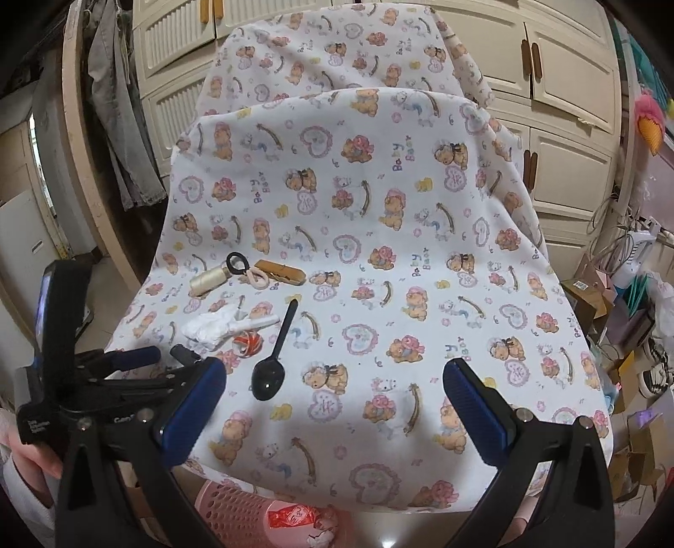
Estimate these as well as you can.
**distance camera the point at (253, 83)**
About 334 mm.

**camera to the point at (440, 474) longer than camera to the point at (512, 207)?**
No.

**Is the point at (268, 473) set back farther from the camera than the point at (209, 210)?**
No.

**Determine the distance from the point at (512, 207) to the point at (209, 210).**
About 374 mm.

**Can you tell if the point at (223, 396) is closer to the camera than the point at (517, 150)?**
Yes.

